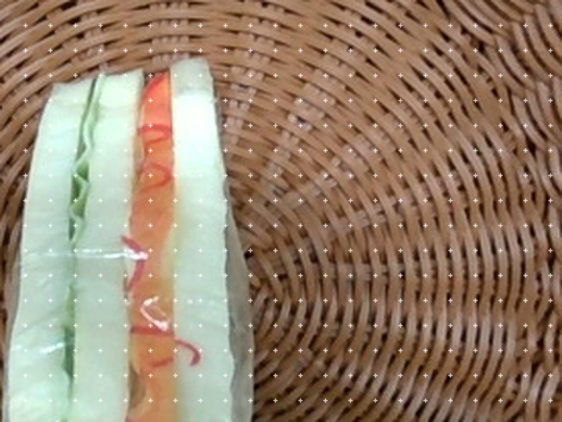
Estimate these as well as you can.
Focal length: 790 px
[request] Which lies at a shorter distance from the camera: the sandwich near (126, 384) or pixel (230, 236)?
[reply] the sandwich near (126, 384)
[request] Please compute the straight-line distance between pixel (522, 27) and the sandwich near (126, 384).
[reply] 144 millimetres
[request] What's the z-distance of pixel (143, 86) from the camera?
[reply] 206 millimetres
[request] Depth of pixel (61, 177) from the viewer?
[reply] 189 millimetres
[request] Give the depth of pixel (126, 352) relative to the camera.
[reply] 163 millimetres
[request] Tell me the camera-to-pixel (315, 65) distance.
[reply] 234 millimetres
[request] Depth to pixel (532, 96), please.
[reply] 237 millimetres
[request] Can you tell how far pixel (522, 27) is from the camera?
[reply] 223 millimetres
